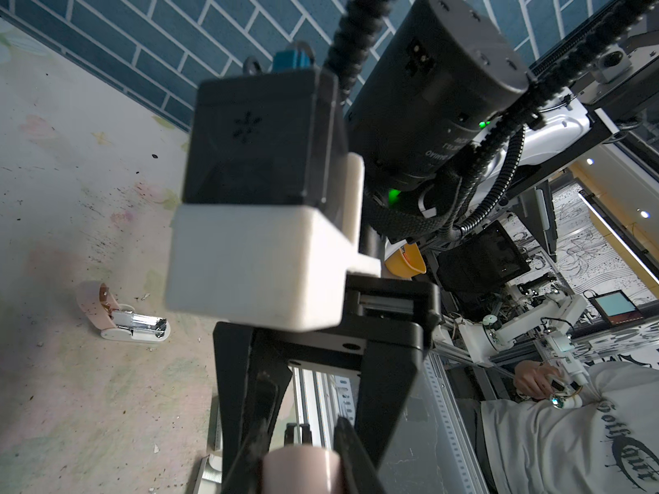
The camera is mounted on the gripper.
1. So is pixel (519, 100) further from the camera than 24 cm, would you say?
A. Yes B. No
B.
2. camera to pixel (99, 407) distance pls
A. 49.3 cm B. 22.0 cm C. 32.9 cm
B.
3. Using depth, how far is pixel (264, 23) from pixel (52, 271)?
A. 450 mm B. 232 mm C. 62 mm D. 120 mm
A.
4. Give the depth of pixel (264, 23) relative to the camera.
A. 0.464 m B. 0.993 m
A.
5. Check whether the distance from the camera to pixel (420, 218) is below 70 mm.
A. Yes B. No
B.
